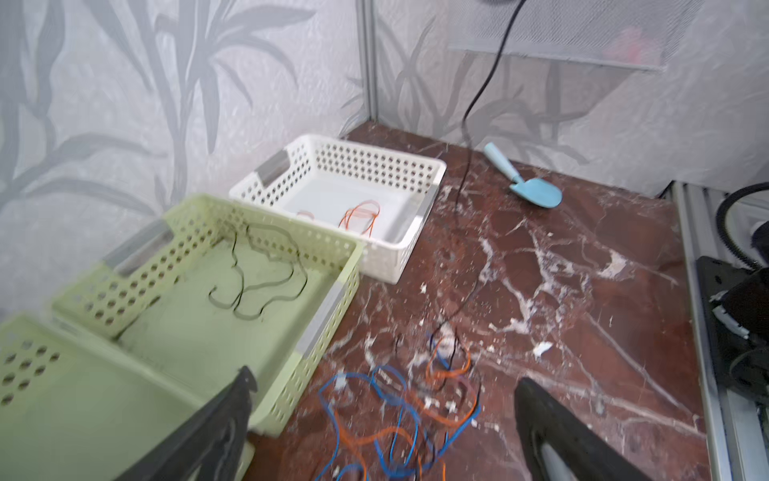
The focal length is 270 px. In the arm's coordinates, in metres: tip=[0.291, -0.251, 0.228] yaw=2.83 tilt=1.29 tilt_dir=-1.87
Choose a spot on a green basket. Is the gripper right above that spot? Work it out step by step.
Green basket: at (140, 303)
Where the gripper would land: below the picture
Error right in the picture ≈ -0.342 m
Error up in the picture ≈ 0.180 m
Picture right, in the arm's axes = (cos(yaw), sin(yaw)) = (cos(2.83), sin(2.83)) = (-0.952, 0.307)
Picture up, in the arm's axes = (-sin(yaw), cos(yaw)) = (-0.307, -0.952)
Move = error right × picture right + error up × picture up = -0.342 × (-0.952, 0.307) + 0.180 × (-0.307, -0.952) = (0.270, -0.276) m
Target = tip + move = (0.291, -0.251) + (0.270, -0.276) = (0.561, -0.527) m
Length of the move = √(0.270² + (-0.276)²) = 0.386 m
Lined up (within 0.02 m)? 0.386 ≥ 0.02, so no
